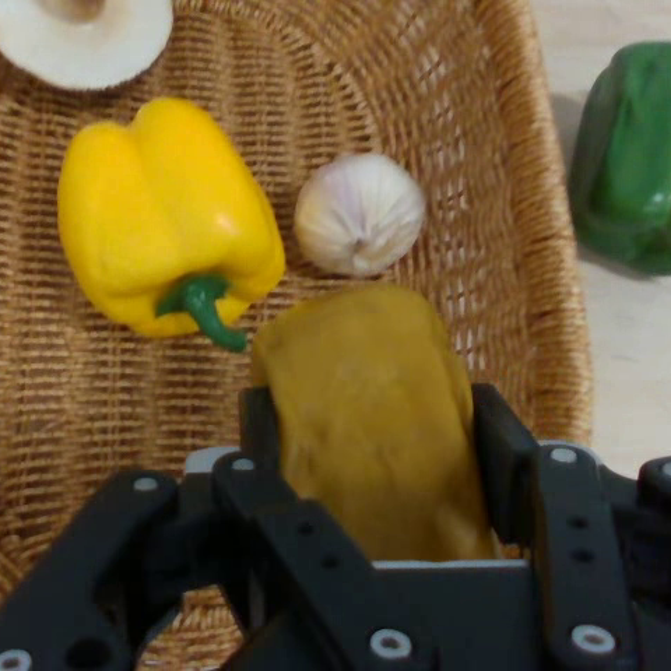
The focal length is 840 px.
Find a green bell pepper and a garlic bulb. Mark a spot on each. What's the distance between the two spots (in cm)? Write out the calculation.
Green bell pepper: at (631, 153), depth ≈ 31.6 cm
Garlic bulb: at (359, 213), depth ≈ 31.0 cm
Offset across the image ≈ 10.3 cm
Depth offset = 31.6 - 31.0 = 0.6 cm
Distance = sqrt(offset across the image^2 + depth offset^2) = sqrt(10.3^2 + 0.6^2) = 10.3 cm
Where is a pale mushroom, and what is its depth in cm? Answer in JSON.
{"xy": [74, 31], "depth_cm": 34.3}
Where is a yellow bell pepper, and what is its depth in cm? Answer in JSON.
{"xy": [164, 229], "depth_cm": 28.0}
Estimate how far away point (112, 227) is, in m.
0.28
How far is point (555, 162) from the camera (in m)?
0.29
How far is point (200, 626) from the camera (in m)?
0.30
